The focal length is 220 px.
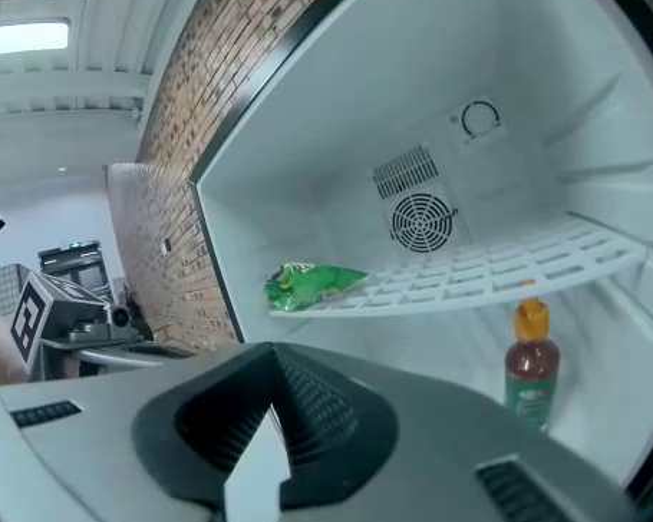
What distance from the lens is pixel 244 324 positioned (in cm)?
26.5

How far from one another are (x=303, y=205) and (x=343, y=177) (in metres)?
0.09

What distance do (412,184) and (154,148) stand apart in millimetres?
1699

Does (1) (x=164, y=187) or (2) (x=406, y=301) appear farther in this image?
(1) (x=164, y=187)

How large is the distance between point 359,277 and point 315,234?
0.16 metres

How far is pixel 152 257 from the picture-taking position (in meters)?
1.65

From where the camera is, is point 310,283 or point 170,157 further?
point 170,157

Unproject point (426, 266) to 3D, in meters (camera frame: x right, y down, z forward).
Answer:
(0.125, 0.008, 0.268)

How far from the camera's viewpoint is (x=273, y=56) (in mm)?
117

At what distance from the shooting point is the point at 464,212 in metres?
0.26

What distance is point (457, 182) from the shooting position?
0.839 ft

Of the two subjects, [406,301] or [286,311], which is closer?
[406,301]

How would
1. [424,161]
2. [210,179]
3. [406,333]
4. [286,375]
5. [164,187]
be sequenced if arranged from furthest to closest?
[164,187] → [406,333] → [424,161] → [210,179] → [286,375]

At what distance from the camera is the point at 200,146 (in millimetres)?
773

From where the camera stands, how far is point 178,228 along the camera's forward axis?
1.12 m

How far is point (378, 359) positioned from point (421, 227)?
0.831 ft

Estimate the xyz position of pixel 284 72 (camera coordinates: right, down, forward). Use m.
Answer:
(-0.023, -0.135, 0.118)

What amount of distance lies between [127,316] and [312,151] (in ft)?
0.94

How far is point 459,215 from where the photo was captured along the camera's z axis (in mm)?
263

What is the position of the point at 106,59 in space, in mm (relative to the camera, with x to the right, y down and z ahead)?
(-1506, -1462, 606)

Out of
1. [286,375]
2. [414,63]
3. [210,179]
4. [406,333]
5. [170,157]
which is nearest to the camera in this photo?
[286,375]

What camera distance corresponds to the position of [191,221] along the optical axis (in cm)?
98.8

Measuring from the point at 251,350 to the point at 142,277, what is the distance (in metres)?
3.15
